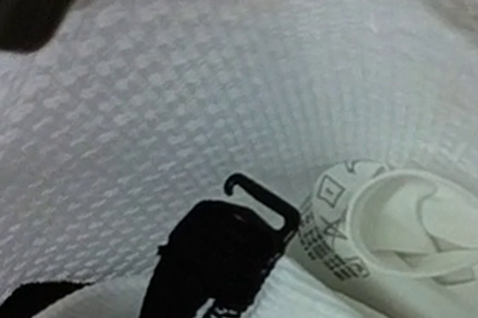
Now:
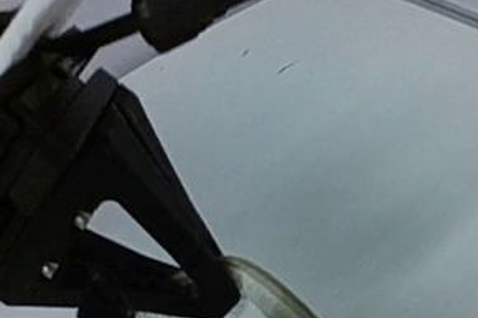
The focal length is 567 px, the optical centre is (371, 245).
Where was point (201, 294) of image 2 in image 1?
moved
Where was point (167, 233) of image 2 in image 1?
moved
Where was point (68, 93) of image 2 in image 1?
moved
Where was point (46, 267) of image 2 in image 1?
moved
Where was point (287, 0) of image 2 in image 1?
out of view
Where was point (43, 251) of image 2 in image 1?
moved
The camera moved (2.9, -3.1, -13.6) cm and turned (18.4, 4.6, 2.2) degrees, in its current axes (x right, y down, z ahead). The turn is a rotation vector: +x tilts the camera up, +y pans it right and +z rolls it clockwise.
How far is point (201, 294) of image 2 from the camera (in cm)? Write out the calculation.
Match in image 1: it moved, so can't triangulate
Depth by eye ≈ 18.1 cm
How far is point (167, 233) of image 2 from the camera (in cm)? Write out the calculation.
Match in image 1: it moved, so can't triangulate
Depth by eye ≈ 16.2 cm
